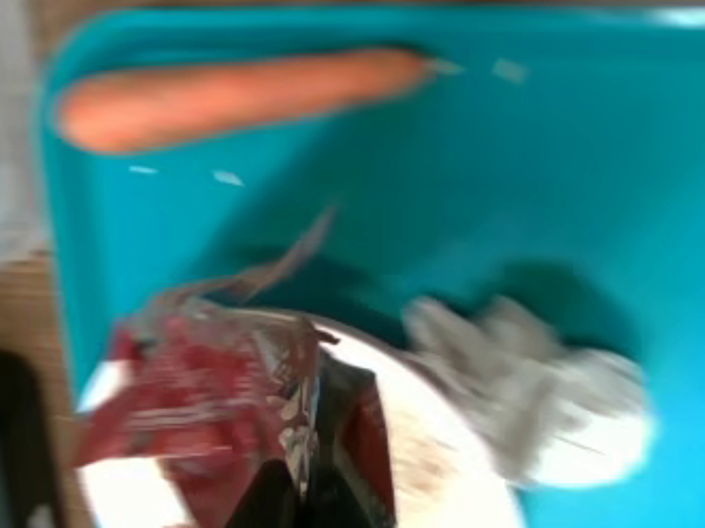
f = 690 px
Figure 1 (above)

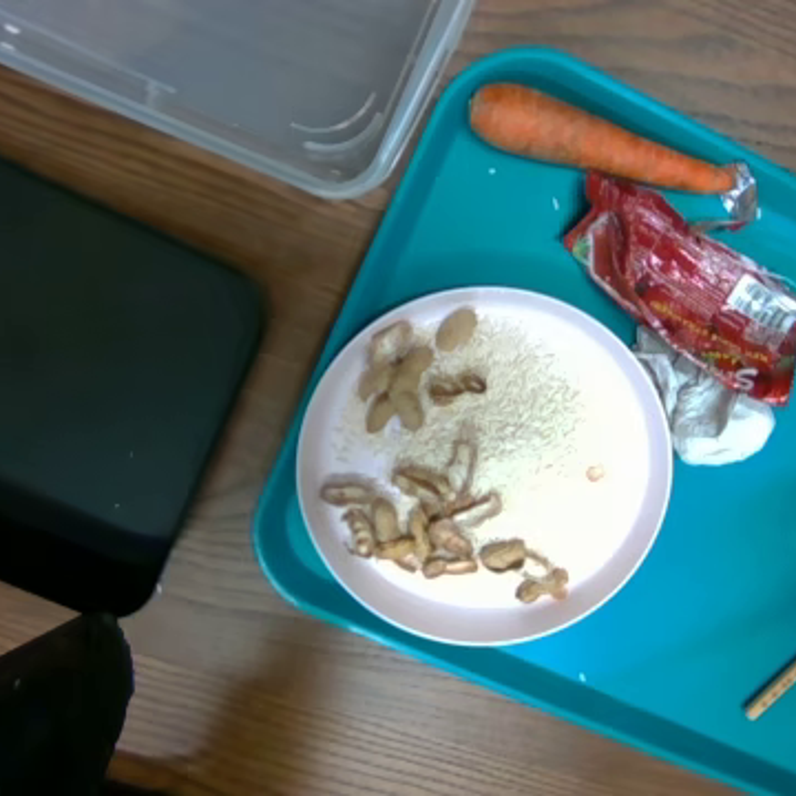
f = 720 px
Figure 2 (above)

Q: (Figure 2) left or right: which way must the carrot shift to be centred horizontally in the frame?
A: Left.
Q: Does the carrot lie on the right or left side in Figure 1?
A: Left.
